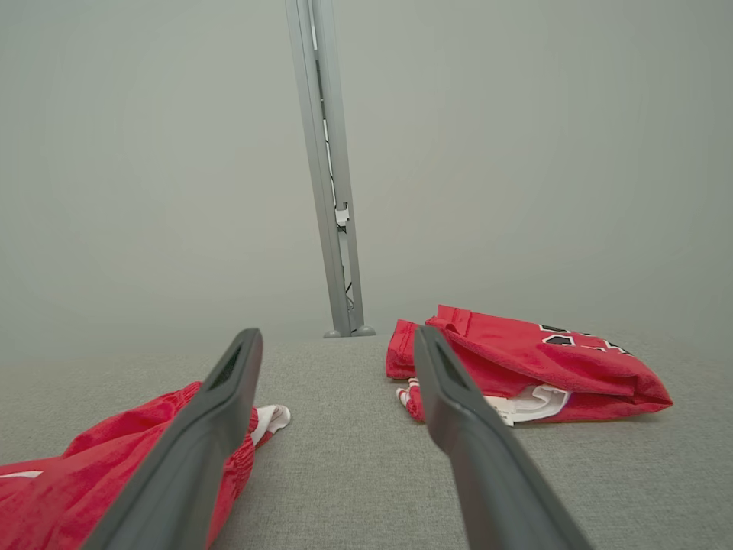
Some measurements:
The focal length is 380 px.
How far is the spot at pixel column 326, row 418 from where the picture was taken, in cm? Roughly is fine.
32

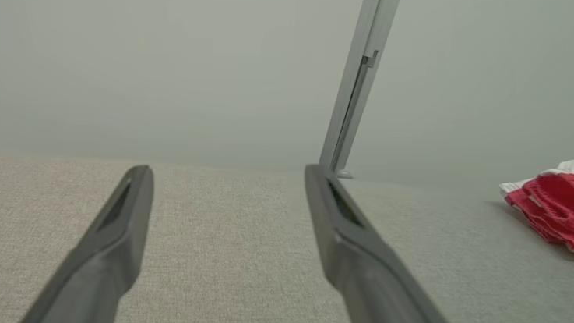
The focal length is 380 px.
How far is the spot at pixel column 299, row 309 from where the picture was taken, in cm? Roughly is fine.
28

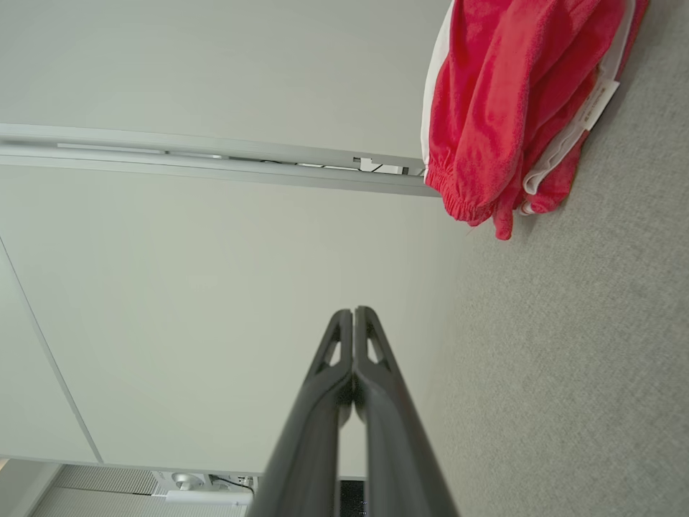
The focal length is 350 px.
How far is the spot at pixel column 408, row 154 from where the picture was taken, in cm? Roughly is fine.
61

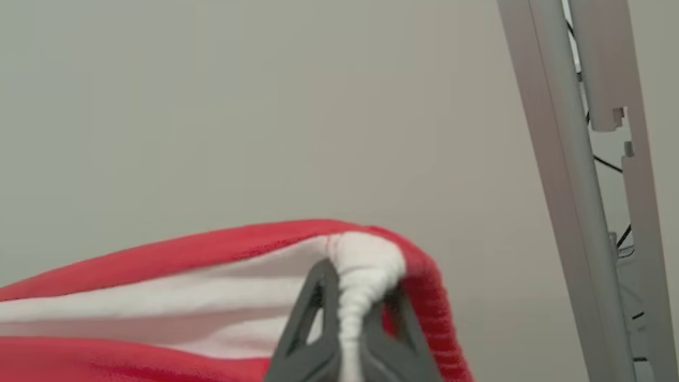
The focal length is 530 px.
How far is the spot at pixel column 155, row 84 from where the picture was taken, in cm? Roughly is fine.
44

